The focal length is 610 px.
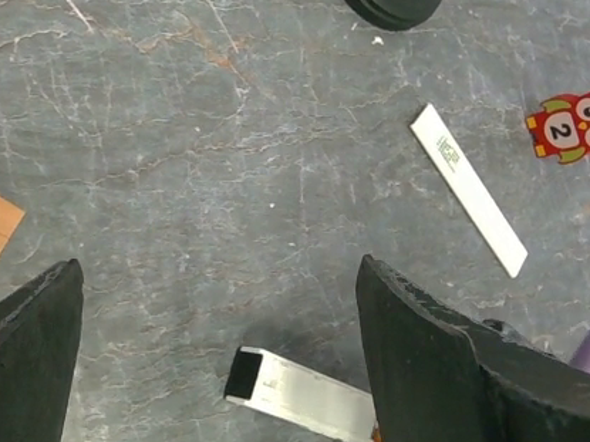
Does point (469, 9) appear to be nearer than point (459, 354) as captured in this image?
No

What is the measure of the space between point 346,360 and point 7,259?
0.209m

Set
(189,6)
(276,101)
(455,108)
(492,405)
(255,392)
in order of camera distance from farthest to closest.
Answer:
(455,108), (276,101), (189,6), (255,392), (492,405)

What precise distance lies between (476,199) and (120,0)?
0.298 m

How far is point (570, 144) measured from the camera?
20.22 inches

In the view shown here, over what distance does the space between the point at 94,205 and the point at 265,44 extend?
5.88 inches

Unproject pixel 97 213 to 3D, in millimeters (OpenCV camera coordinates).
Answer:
(-98, -3, 294)

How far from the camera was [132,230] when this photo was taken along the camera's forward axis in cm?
30.4

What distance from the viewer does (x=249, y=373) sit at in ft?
1.047

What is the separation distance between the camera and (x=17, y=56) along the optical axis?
0.276 m

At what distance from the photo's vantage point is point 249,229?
34.8cm

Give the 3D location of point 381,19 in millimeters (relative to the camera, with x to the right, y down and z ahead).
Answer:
(59, -139, 425)

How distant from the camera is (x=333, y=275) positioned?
383 millimetres

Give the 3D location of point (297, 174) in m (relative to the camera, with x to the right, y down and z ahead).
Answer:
(0.001, -0.029, 0.375)

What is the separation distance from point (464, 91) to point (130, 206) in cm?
29.6

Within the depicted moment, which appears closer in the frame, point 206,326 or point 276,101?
point 206,326

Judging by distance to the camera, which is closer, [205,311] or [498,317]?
[205,311]

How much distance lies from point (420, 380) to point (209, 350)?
231mm

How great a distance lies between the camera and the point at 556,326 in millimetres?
531

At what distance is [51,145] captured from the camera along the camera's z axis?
28.3 centimetres

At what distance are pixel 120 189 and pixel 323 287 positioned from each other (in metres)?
0.141

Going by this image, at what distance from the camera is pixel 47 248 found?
10.90 inches

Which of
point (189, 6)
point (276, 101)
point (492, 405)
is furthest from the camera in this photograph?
point (276, 101)
